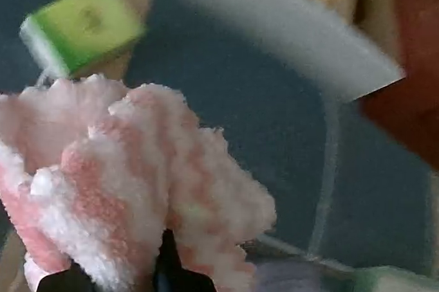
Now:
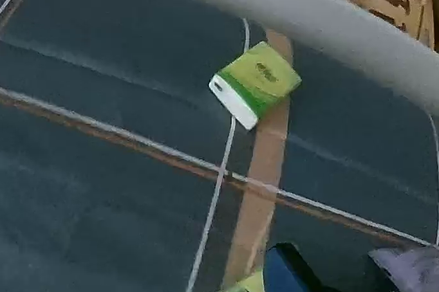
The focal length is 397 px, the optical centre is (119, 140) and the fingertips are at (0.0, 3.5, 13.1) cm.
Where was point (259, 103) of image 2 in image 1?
[75, 55]
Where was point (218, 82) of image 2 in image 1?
[29, 28]
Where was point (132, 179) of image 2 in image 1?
out of view
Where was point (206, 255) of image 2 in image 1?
out of view
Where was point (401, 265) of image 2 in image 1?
[248, 284]
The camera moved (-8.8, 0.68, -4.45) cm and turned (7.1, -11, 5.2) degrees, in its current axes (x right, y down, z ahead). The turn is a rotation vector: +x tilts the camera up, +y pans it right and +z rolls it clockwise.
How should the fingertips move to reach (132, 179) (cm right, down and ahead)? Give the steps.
Match in image 1: out of view, so can't triangulate
Depth by eye ≈ 26.0 cm
Right of the camera = (x − centre x) × depth / focal length = (132 − 119) × 26.0 / 397 = 0.9 cm
Down from the camera = (y − centre y) × depth / focal length = (179 − 140) × 26.0 / 397 = 2.6 cm
Offset = (right, down, depth) − fingertips = (0.9, 2.6, 26.0) − (0.0, 3.5, 13.1) = (0.9, -0.9, 12.9) cm
Between the fingers? no
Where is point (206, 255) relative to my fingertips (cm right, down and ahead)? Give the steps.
Match in image 1: out of view, so can't triangulate
Depth by eye ≈ 24.7 cm
Right of the camera ≈ 5.7 cm
Down from the camera ≈ 7.5 cm
Offset = (right, down, depth) − fingertips = (5.7, 7.5, 24.7) − (0.0, 3.5, 13.1) = (5.7, 4.0, 11.6) cm
Between the fingers? no
